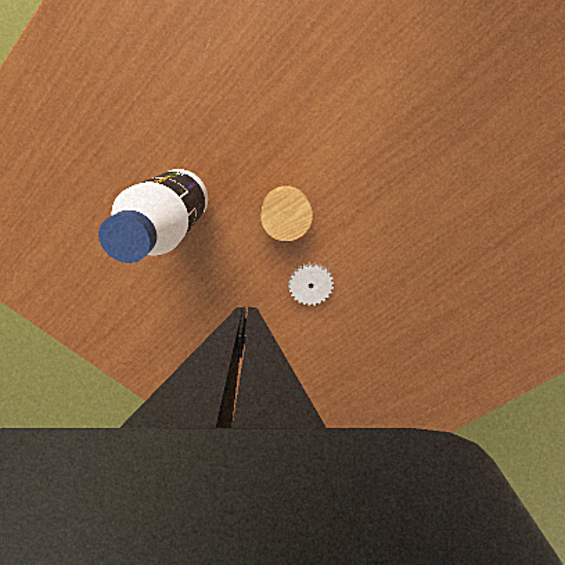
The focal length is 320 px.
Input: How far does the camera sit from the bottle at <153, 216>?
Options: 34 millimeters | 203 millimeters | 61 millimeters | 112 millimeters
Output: 203 millimeters
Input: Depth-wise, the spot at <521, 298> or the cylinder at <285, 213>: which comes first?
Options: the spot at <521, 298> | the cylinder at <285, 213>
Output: the cylinder at <285, 213>
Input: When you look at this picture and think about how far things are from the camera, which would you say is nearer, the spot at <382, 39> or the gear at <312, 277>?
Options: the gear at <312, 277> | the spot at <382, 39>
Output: the spot at <382, 39>
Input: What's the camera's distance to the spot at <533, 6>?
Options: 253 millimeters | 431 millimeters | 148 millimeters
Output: 253 millimeters
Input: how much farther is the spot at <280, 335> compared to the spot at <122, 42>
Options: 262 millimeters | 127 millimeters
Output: 127 millimeters
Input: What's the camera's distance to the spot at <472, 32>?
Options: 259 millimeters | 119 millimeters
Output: 259 millimeters
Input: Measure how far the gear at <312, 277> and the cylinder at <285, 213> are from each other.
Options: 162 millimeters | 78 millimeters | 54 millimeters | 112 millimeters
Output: 78 millimeters
